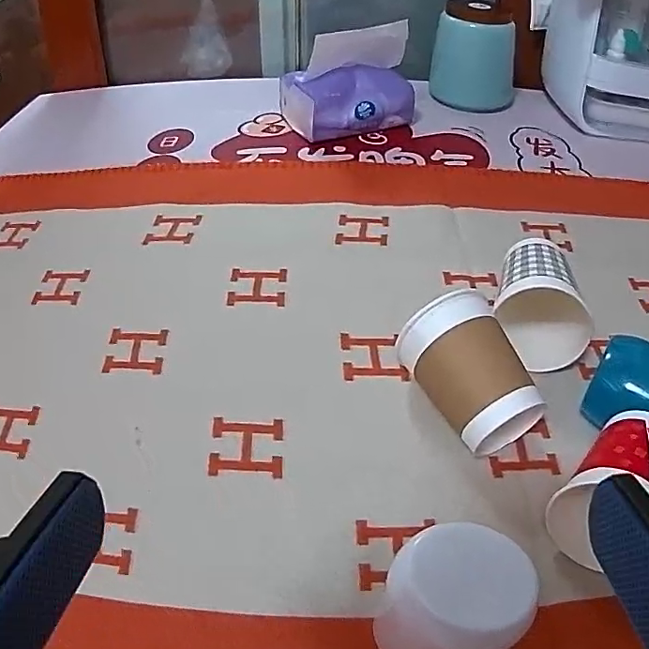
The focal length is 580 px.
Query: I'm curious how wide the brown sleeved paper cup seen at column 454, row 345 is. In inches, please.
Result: about 2.3 in
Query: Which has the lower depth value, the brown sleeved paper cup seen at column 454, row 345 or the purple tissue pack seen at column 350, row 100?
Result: the brown sleeved paper cup
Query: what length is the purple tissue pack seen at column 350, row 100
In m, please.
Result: about 0.158 m
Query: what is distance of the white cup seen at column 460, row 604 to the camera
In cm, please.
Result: about 19.7 cm
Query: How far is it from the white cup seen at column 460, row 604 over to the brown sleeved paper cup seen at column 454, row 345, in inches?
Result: about 6.6 in
